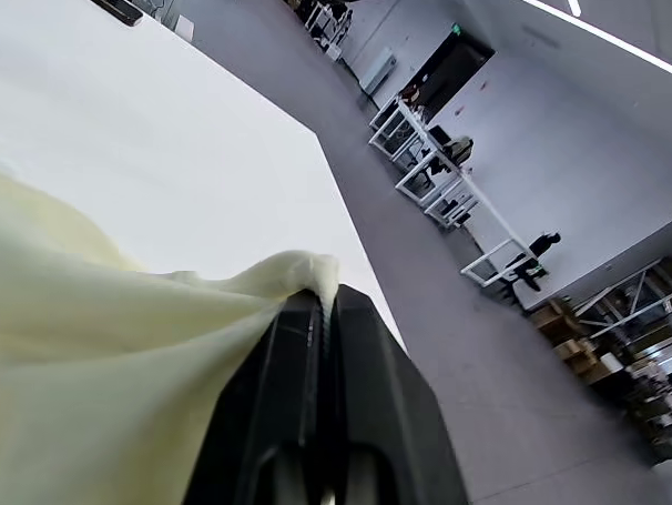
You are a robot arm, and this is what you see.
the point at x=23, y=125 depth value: 0.307 meters
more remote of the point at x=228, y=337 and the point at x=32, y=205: The point at x=32, y=205
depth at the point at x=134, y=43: 0.568 meters
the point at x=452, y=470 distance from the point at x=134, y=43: 0.728 meters
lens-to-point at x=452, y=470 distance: 0.054 meters
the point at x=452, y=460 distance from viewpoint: 0.055 meters
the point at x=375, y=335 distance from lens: 0.070 meters
